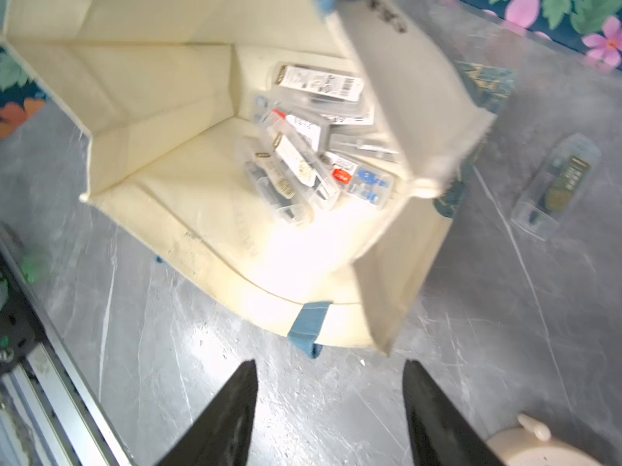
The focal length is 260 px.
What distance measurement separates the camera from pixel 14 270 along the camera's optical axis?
0.382 metres

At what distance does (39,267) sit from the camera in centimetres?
37.9

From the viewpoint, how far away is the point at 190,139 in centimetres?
28.2

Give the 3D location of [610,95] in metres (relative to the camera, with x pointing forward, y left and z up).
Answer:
(0.318, -0.387, 0.166)

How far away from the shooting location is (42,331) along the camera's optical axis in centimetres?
35.0

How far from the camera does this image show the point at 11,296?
0.357m

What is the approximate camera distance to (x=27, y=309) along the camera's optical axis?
0.356 metres

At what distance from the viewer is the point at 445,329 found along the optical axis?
0.275 metres

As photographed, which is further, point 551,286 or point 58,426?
point 58,426

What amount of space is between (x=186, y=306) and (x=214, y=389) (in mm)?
96

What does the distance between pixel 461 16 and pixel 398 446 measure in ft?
1.801

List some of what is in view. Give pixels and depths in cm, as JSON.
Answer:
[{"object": "compass set cases", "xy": [292, 161], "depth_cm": 29.9}, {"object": "canvas bag", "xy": [163, 121], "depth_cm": 23.2}]

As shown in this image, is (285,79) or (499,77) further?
(285,79)

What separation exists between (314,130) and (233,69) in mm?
128

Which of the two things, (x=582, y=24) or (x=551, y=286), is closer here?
(x=551, y=286)

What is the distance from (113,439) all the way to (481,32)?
68.8 centimetres

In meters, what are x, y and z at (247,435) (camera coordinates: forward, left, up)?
(0.089, 0.021, -0.063)

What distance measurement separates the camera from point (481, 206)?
11.97 inches
